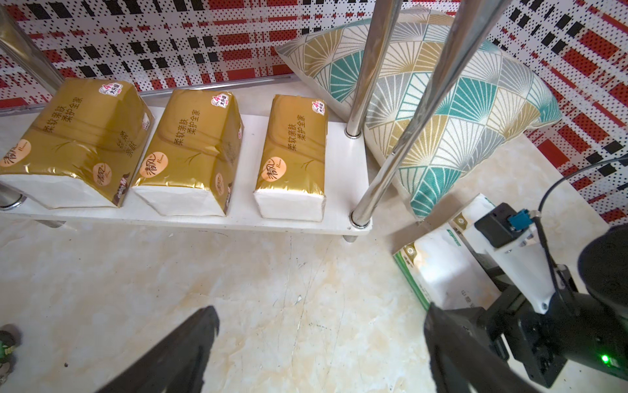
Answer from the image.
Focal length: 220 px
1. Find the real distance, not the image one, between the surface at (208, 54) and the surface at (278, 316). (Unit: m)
I get 0.54 m.
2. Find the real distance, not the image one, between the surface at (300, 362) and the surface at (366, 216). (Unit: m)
I get 0.20 m.
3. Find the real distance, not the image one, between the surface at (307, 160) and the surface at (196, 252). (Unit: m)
I get 0.23 m.
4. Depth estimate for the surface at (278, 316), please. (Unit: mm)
I'd say 308 mm.
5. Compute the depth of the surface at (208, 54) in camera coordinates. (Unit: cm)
I'd estimate 51 cm.
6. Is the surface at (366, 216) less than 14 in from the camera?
Yep
